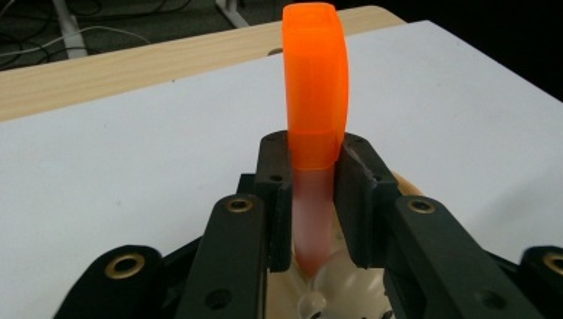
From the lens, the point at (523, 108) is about 13.8 inches away.
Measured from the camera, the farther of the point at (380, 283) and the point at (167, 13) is the point at (167, 13).
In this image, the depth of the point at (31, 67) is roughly 12.4 inches.
